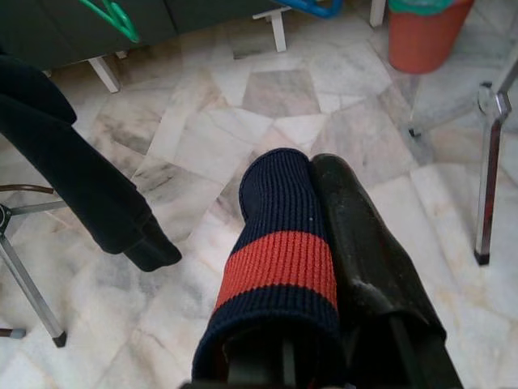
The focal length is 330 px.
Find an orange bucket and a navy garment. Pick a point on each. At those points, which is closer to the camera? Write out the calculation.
Orange bucket: at (422, 40), depth ≈ 99.4 cm
Navy garment: at (36, 113), depth ≈ 42.2 cm
Compare the depths: 42.2 < 99.4
Closer to the camera: navy garment
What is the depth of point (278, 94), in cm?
120.4
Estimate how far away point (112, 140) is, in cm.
126.2
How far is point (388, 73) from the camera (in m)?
1.147
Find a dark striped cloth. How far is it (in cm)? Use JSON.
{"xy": [279, 214], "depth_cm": 6.5}
